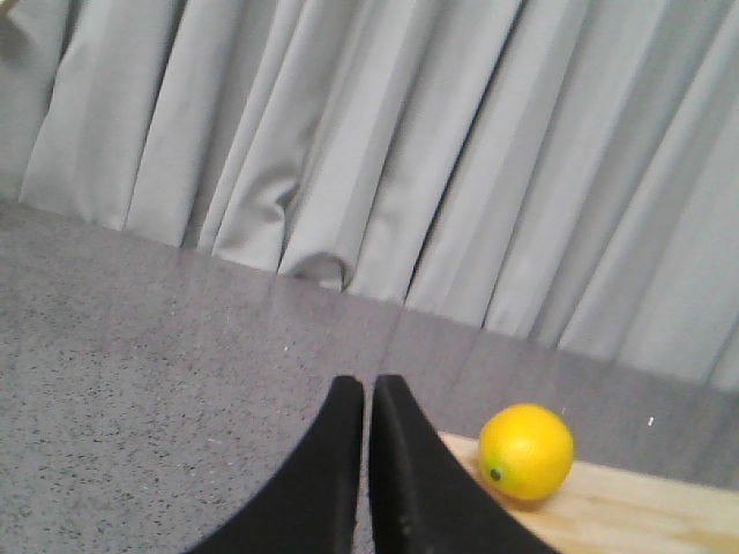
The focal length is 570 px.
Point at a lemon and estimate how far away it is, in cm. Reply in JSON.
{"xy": [527, 451], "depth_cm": 41.0}
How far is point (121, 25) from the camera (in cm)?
65.1
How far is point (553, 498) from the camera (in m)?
0.456
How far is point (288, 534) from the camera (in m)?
0.062
